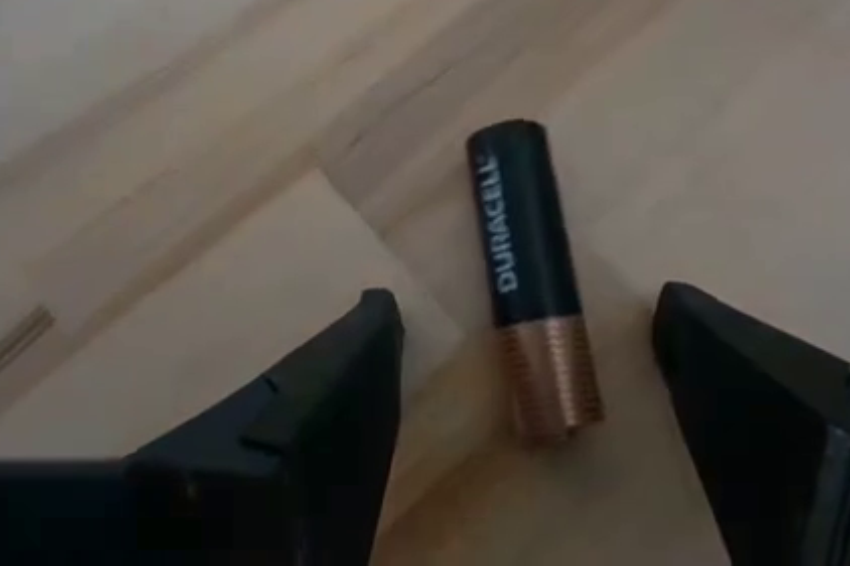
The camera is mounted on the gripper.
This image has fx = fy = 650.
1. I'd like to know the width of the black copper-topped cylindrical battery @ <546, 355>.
1.3 cm
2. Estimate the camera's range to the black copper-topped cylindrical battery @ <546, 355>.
10.0 cm
